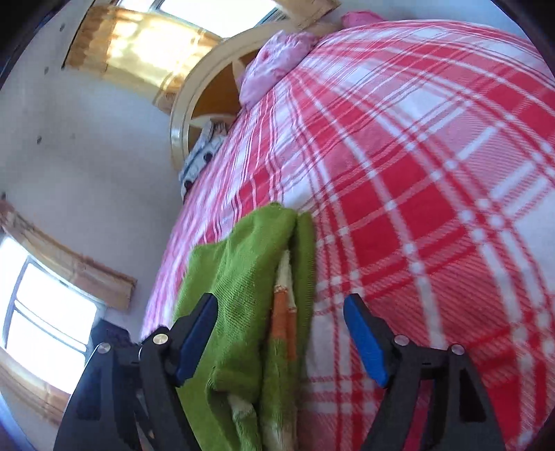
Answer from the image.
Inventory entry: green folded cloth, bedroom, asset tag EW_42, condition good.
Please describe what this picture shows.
A tilted view of a bedroom shows a bed with a red and white checked cover and a folded green cloth lying on it, with the black fingers of a gripper at the lower edge and bright windows in the background.

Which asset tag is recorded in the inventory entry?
The recorded asset tag is EW_42.

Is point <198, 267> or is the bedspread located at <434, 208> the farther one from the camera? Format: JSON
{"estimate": "point <198, 267>"}

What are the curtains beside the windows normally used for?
Blocking light and providing privacy.

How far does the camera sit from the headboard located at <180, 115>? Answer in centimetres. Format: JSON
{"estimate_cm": 136.6}

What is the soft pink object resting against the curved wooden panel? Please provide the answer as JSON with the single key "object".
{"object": "pillow"}

